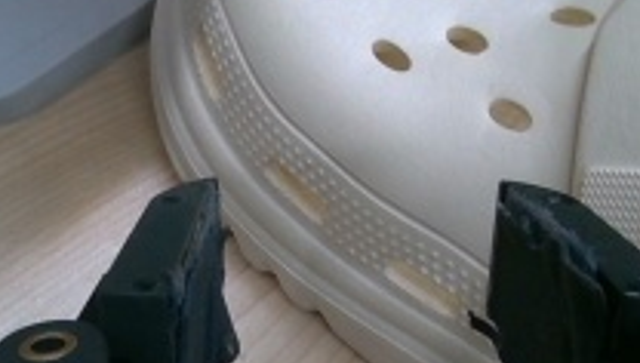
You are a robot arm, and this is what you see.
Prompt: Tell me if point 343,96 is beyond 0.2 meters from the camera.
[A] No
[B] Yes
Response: A

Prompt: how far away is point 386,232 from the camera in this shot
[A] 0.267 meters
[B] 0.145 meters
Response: B

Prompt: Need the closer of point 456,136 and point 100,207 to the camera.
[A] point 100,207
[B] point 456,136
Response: B

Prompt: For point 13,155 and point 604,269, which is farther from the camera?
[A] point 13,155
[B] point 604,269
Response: A

